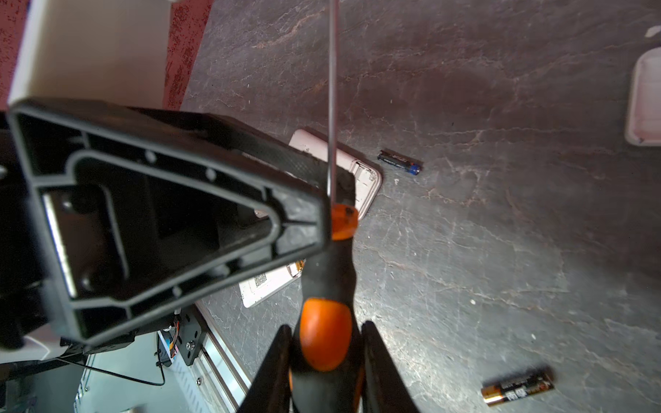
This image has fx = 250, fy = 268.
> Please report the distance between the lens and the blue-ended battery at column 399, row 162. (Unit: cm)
Roughly 23.3 centimetres.
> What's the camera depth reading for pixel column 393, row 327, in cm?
22.9 centimetres from the camera.
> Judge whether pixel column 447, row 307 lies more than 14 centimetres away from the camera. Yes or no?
Yes
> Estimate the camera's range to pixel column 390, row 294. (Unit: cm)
The camera is 23.4 centimetres from pixel column 390, row 294.
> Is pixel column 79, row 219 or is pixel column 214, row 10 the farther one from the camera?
Pixel column 214, row 10 is further.
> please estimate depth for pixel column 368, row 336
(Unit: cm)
It's about 7.5 centimetres away.
